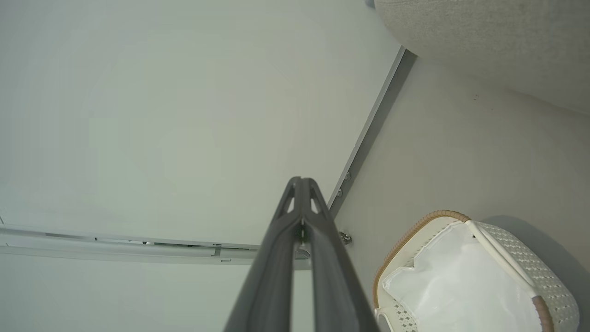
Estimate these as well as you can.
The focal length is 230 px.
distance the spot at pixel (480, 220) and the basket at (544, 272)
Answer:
about 17.2 cm
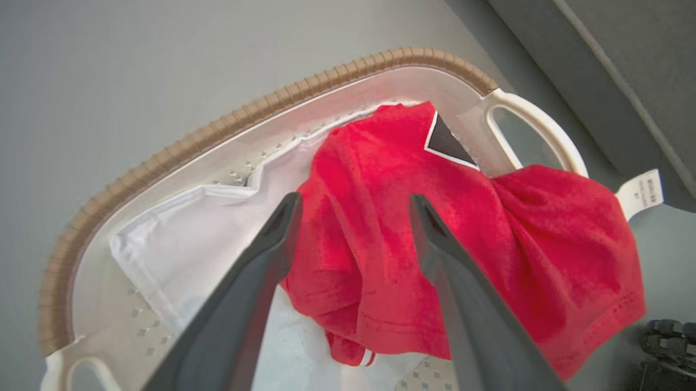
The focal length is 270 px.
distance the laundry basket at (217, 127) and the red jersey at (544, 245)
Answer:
about 21.3 cm
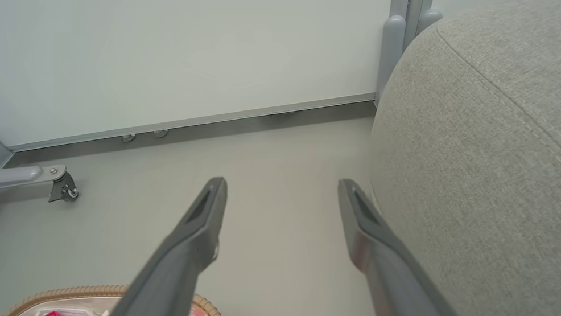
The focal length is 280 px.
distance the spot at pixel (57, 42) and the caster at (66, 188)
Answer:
about 30.7 cm
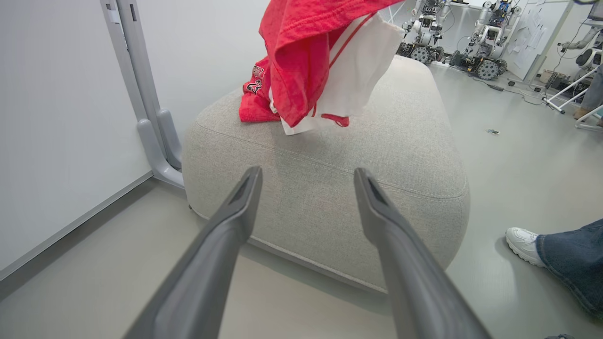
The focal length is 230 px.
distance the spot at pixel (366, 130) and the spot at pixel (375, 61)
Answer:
about 16.5 cm
